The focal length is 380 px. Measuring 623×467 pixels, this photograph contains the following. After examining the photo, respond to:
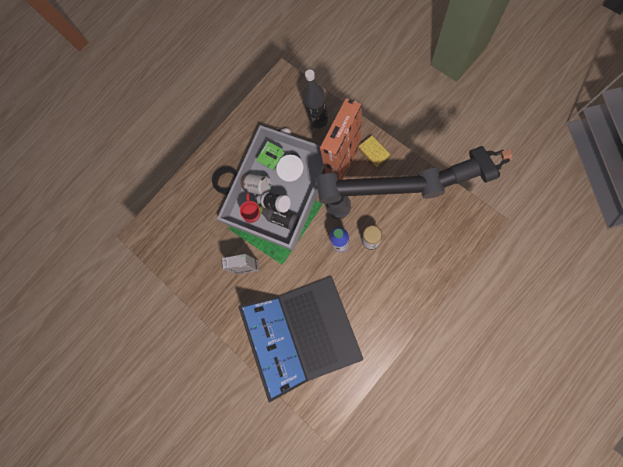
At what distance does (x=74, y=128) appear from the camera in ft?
7.797

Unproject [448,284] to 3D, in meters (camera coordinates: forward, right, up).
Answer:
(1.326, 0.485, -0.180)

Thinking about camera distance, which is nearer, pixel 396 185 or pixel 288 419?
pixel 396 185

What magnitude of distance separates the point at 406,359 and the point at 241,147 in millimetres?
1288

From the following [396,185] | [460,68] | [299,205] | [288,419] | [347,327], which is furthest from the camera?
[460,68]

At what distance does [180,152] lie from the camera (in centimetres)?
225.5

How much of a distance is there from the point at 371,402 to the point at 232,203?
46.96 inches

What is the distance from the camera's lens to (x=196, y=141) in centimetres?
225.8

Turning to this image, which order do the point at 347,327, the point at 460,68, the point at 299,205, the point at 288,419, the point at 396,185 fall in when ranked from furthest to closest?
1. the point at 460,68
2. the point at 288,419
3. the point at 299,205
4. the point at 347,327
5. the point at 396,185

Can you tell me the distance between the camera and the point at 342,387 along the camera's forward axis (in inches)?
51.08

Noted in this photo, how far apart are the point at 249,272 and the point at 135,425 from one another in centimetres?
123.1

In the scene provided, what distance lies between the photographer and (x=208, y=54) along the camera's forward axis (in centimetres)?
237.3

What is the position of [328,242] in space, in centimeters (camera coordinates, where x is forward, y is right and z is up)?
(140.7, 6.3, -3.4)

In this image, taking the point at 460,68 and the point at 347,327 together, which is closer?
the point at 347,327

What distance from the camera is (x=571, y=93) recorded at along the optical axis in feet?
6.736

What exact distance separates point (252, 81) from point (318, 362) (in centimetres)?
174.0

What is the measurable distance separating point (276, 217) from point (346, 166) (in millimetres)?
328

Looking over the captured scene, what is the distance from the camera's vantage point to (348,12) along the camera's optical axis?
2.318m

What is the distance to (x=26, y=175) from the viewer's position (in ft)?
7.695

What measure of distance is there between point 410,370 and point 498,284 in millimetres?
618

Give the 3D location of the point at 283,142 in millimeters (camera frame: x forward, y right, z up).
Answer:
(1508, -114, 364)

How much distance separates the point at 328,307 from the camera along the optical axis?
4.416ft

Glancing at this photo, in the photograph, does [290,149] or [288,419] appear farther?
[288,419]
